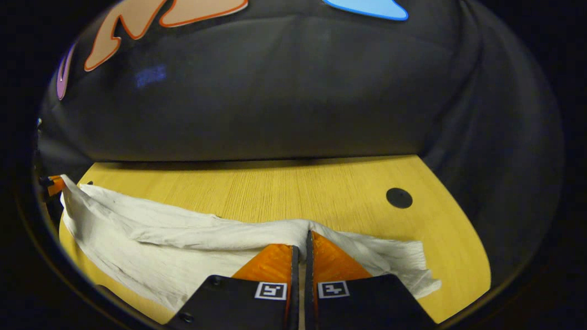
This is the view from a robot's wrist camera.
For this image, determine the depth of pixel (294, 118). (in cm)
Approximately 26 centimetres

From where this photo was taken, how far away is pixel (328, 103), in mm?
Approximately 247 millimetres

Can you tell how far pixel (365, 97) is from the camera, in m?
Approximately 0.24 metres

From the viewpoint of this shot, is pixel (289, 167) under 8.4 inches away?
No

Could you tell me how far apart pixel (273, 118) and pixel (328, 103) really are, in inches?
Approximately 3 inches

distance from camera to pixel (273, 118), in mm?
Approximately 257 millimetres

